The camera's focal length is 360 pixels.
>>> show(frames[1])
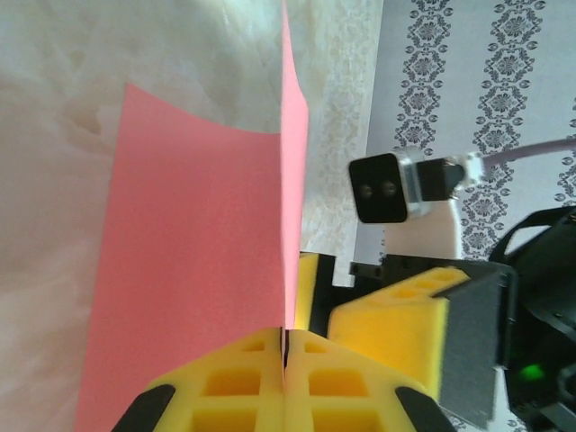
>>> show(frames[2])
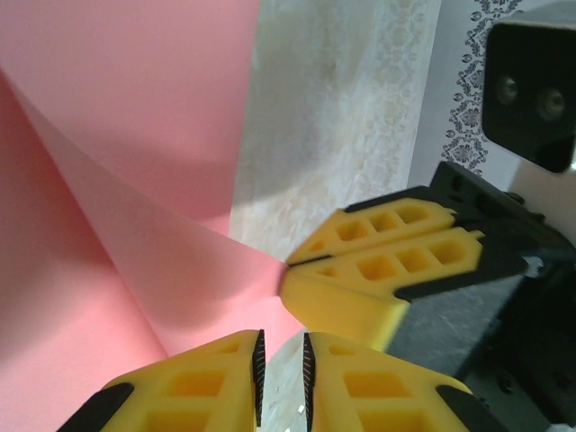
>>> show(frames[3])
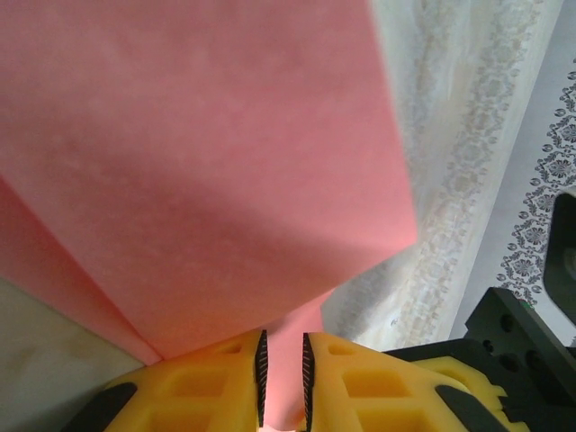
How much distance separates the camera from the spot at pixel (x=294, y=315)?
about 10.1 centimetres

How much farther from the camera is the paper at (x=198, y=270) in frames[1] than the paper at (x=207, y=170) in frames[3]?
11.1 centimetres

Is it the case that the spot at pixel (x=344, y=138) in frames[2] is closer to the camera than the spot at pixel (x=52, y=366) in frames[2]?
no

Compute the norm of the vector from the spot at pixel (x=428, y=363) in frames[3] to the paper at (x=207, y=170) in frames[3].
about 10.3 centimetres

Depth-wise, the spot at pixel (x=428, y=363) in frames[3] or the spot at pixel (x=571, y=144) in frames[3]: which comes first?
the spot at pixel (x=428, y=363) in frames[3]

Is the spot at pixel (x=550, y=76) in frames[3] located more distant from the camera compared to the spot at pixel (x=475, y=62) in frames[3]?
yes

